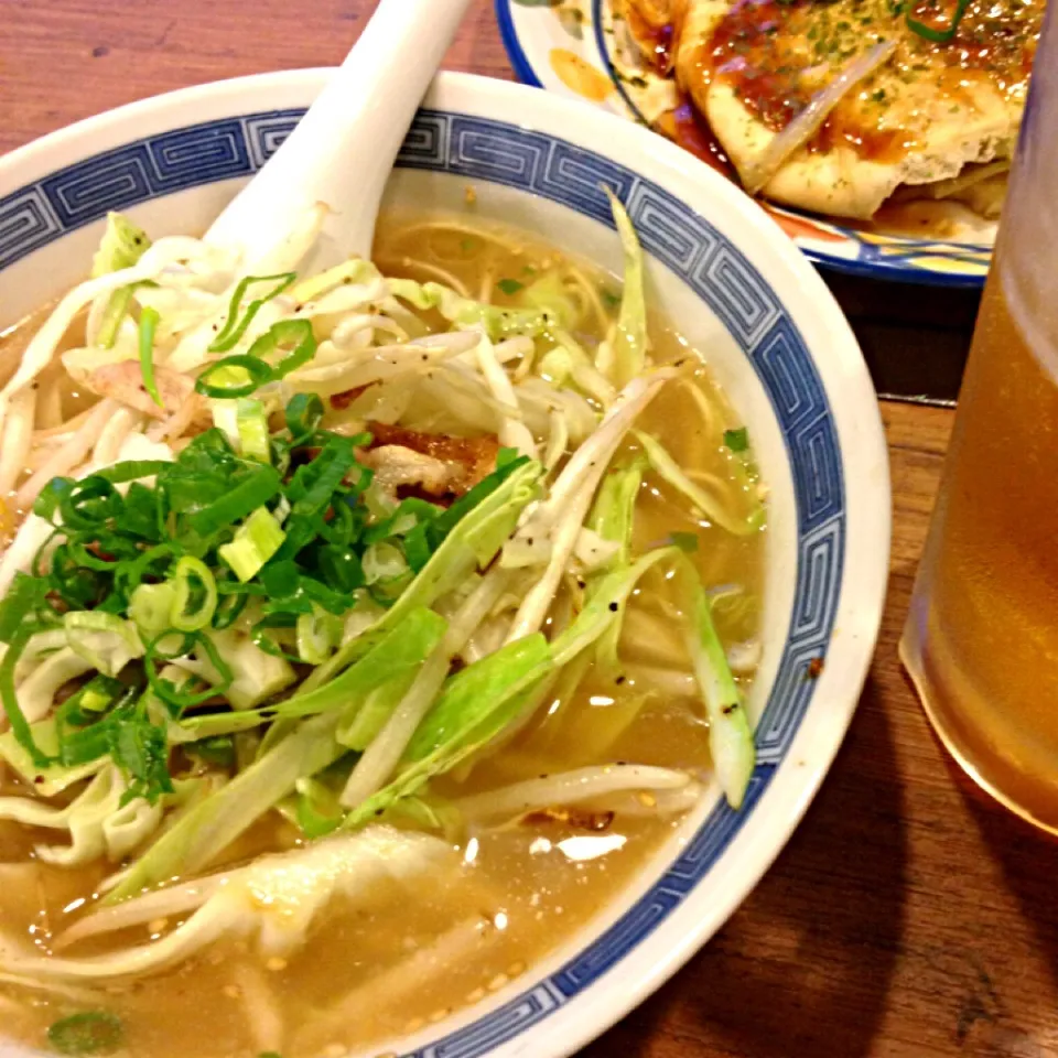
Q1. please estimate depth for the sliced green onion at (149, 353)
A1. roughly 12.9 inches

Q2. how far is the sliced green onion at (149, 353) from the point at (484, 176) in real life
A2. roughly 3.9 inches

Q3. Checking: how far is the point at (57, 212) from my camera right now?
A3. roughly 14.5 inches

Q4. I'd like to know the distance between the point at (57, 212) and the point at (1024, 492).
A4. roughly 9.1 inches

